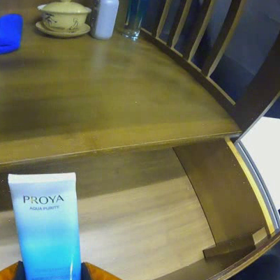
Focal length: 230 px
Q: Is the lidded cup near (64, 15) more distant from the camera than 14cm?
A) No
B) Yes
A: B
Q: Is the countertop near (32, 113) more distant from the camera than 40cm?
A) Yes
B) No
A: B
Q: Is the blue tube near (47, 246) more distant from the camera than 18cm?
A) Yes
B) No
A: B
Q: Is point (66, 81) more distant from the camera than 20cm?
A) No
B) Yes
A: B
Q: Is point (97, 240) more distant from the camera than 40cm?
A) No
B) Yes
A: A
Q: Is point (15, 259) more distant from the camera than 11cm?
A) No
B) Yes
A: B
